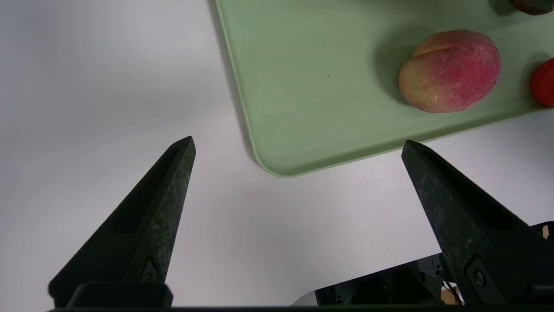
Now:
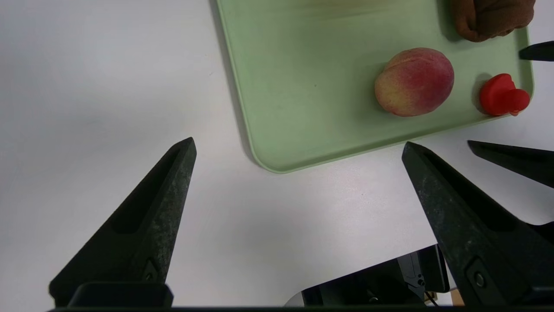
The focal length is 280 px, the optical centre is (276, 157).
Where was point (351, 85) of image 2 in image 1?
[371, 74]
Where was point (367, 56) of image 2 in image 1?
[393, 38]
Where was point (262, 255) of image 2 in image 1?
[268, 259]
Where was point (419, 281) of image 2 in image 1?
[437, 272]
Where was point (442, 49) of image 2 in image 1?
[489, 27]
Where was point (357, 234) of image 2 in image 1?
[370, 238]
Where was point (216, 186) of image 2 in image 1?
[217, 190]
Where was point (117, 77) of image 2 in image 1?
[104, 73]
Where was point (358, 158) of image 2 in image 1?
[375, 157]
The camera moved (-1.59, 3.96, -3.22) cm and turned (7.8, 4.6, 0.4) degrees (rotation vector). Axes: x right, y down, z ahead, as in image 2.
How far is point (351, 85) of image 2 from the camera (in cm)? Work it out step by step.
Match in image 1: (371, 74)
Lens distortion: small
Corrected for the turn = (371, 74) rotated by (-7.8, -4.6, -0.4) degrees = (344, 115)
Parallax in y = 115 − 85 = 30 px
Pixels from centre = 115 − 157 = -42 px
Depth = (focal length × move down − pixels from centre × move ahead) ÷ parallax = (280 × 3.96 − (-42) × (-3.22)) ÷ 30 = (1108.8 − 135.24) ÷ 30 = 973.56 ÷ 30 = 32.5 cm
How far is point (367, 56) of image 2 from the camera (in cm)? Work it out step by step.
Match in image 1: (393, 38)
Lens distortion: small
Corrected for the turn = (393, 38) rotated by (-7.8, -4.6, -0.4) degrees = (362, 83)
Parallax in y = 83 − 56 = 27 px
Pixels from centre = 83 − 157 = -74 px
Depth = (focal length × move down − pixels from centre × move ahead) ÷ parallax = (280 × 3.96 − (-74) × (-3.22)) ÷ 27 = (1108.8 − 238.28) ÷ 27 = 870.52 ÷ 27 = 32.2 cm
